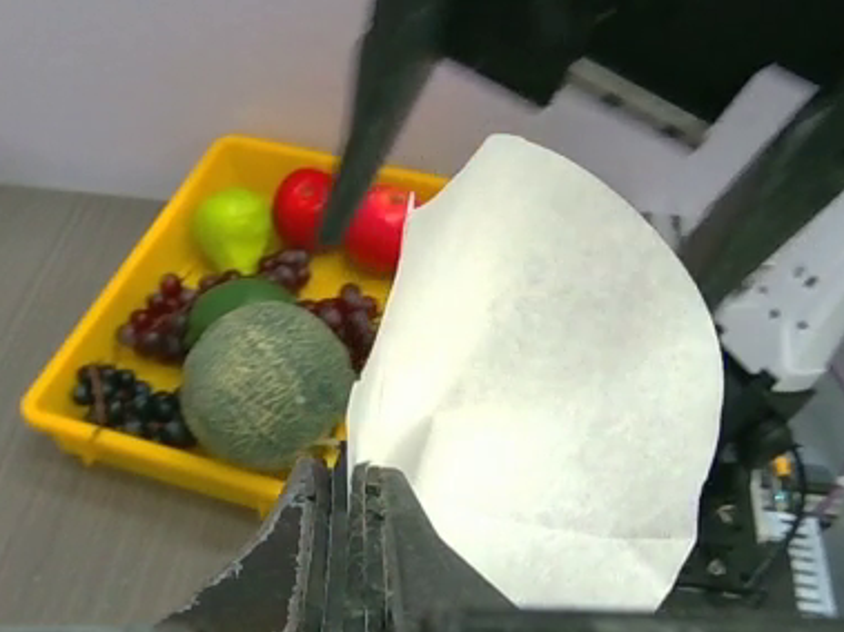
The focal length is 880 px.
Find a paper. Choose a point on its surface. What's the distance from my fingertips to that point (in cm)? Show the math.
Where the fingertips would meet: at (349, 481), depth ≈ 14.9 cm
Paper: at (542, 381), depth ≈ 17.3 cm
Ahead = object depth - fingertip depth = 17.3 - 14.9 = 2.4 cm
Right of the fingertips ≈ 3.8 cm
Down from the fingertips ≈ -1.7 cm
Total distance = √(ahead² + right² + down²) = √(2.4² + 3.8² + (-1.7)²) = 4.8 cm
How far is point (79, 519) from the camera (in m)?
0.664
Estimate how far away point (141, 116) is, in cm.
88.2
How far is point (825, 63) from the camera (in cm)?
20.5
